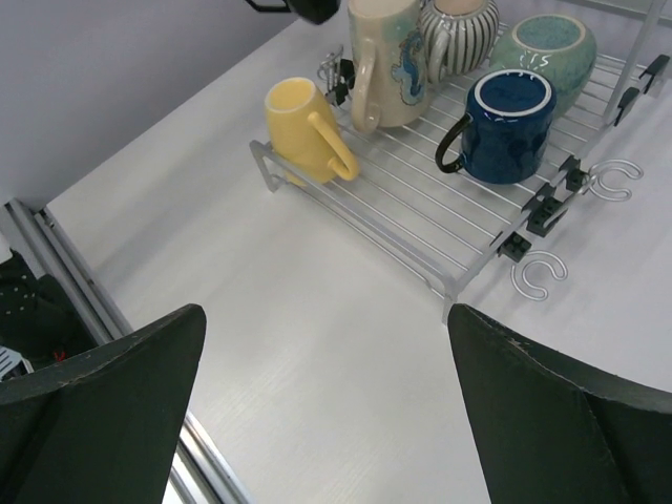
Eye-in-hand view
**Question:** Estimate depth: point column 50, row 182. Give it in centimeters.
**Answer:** around 69.3cm

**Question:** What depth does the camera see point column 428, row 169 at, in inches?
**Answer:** around 20.9in

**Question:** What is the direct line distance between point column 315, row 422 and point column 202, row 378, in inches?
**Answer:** around 5.4in

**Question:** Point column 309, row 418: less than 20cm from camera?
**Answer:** no

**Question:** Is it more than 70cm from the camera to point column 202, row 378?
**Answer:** no

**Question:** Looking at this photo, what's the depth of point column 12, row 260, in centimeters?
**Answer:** around 40.4cm

